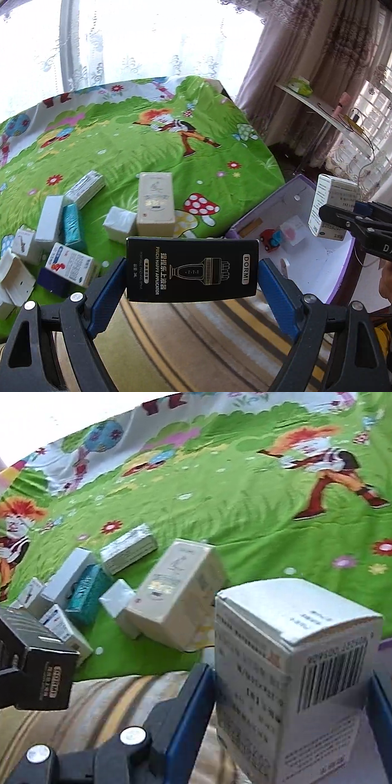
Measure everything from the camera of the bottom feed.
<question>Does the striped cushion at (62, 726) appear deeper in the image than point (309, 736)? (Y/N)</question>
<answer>Y</answer>
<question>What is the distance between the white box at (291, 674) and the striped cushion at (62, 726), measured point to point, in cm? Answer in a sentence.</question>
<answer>The distance separating the white box at (291, 674) and the striped cushion at (62, 726) is roughly 21.5 cm.</answer>
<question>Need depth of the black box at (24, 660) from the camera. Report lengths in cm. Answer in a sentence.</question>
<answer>The black box at (24, 660) sits 16.7 cm from the camera.</answer>
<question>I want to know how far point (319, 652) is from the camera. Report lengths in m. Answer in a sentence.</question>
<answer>From the viewpoint of this photo, point (319, 652) is 0.082 m away.</answer>
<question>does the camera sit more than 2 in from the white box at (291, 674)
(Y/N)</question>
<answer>Y</answer>
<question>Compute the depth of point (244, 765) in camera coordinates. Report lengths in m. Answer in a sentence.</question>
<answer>Point (244, 765) is at a depth of 0.112 m.</answer>
